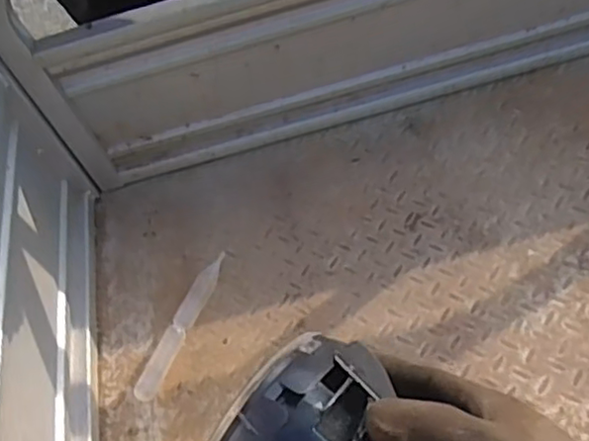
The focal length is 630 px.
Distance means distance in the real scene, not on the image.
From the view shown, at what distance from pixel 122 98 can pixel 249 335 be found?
423 mm

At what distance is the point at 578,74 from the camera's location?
41.40 inches

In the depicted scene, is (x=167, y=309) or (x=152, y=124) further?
(x=152, y=124)

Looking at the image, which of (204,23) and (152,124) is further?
(152,124)

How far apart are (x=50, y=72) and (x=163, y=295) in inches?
14.42

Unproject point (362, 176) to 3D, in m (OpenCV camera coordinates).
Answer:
(0.109, -0.070, 1.009)

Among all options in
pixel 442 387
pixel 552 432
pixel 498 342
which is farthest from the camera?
pixel 498 342

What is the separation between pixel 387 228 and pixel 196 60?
0.386 meters

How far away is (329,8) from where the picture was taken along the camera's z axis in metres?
0.918

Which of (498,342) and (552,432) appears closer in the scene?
(552,432)

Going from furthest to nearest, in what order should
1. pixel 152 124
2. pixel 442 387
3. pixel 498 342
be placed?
pixel 152 124 → pixel 498 342 → pixel 442 387

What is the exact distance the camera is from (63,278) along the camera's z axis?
0.938 meters

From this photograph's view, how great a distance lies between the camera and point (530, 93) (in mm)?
1040

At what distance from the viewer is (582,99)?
101.6 centimetres

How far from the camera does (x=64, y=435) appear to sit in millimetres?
799

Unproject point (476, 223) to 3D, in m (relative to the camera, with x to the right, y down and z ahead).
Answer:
(0.266, 0.005, 0.923)

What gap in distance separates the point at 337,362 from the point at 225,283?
653 mm

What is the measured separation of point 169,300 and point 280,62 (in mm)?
404

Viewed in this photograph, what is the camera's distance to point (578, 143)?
971mm

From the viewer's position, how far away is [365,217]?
0.966 m

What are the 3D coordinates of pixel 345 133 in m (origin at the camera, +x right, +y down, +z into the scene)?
(0.087, -0.147, 1.068)

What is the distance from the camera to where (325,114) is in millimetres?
1071

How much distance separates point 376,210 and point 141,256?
0.384m
